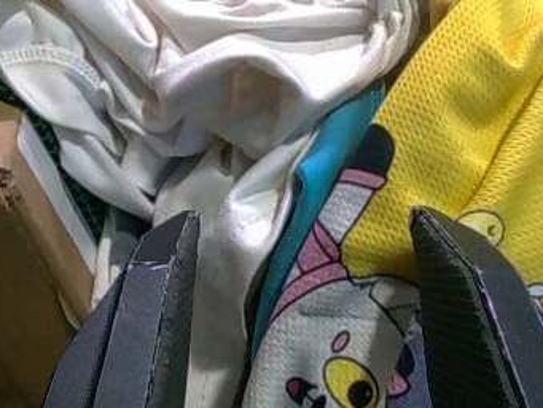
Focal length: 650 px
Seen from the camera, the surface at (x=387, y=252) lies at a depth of 14 centimetres.
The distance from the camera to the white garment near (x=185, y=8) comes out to 19 centimetres.
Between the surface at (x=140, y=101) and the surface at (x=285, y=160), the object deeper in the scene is the surface at (x=140, y=101).
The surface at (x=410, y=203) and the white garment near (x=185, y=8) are 9 centimetres apart.
